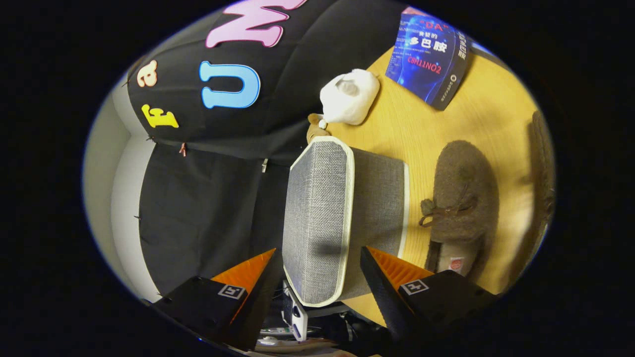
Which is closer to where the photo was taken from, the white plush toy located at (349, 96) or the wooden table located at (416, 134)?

The wooden table

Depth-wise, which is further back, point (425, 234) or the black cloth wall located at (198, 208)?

The black cloth wall located at (198, 208)

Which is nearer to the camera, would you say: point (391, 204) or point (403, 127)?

Point (391, 204)

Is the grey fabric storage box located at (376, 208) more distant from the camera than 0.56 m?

No

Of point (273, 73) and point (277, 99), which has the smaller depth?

Point (273, 73)

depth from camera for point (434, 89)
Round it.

0.16 m

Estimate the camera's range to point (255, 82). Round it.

0.51 m

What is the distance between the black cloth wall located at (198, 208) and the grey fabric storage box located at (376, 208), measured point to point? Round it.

1.19 m

